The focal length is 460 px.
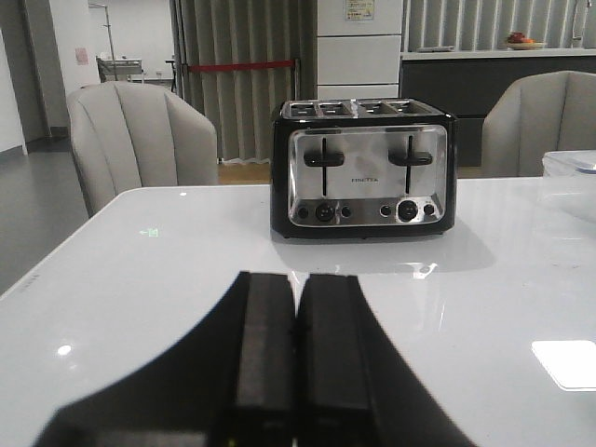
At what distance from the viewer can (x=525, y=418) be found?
1.118 ft

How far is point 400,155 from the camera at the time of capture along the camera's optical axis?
0.614 meters

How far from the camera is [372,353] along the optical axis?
0.085 m

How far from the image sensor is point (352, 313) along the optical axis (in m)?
0.098

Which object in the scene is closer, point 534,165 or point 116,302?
point 116,302

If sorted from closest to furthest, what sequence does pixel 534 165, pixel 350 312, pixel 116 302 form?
pixel 350 312 < pixel 116 302 < pixel 534 165

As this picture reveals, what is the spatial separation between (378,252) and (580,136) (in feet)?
4.282

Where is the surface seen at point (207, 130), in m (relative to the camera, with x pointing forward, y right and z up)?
(1.647, -0.330, 0.259)

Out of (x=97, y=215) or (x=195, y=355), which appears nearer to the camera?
(x=195, y=355)

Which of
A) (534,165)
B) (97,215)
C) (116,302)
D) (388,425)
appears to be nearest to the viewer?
(388,425)

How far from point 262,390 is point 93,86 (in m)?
1.652

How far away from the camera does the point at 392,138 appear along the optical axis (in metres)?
0.606

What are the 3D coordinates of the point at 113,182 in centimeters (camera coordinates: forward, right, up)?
(154.4, -62.5, 7.0)

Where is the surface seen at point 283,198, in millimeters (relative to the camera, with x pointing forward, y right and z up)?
(633, -21, 6)

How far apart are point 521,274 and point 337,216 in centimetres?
23.8

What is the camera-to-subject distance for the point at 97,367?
1.341ft

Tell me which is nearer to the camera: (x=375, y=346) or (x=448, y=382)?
(x=375, y=346)

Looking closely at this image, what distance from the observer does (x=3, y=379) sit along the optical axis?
1.298ft

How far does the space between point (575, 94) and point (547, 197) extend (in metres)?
0.995

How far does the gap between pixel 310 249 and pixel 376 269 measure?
10.6 centimetres

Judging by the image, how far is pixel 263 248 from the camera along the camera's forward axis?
640 mm

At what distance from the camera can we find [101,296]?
1.726 ft
